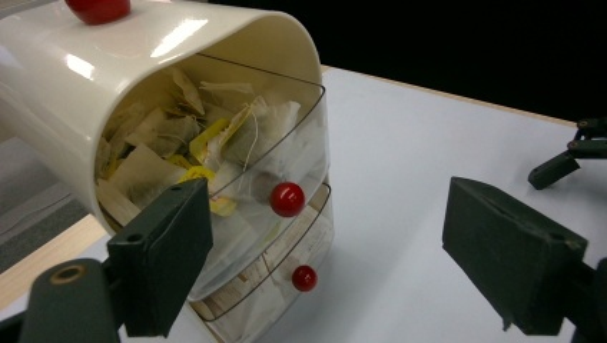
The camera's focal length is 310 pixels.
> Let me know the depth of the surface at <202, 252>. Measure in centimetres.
8.8
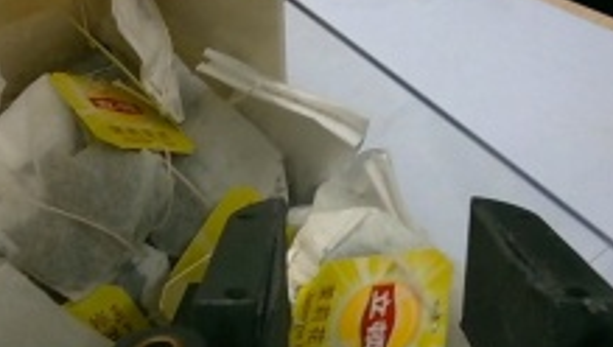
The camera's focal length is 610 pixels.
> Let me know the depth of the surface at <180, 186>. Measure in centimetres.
14.7
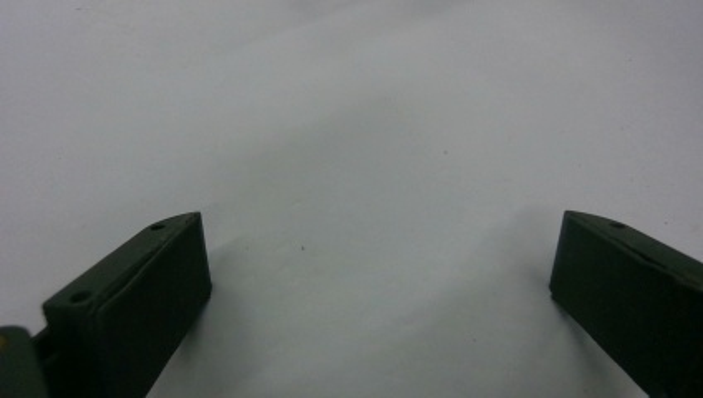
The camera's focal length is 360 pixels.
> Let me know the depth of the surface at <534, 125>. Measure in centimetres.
12.5
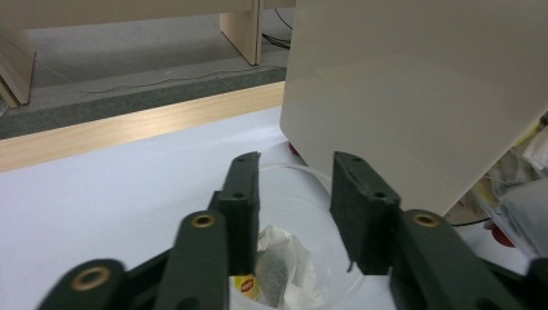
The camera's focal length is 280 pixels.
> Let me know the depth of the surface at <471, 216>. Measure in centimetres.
17.2
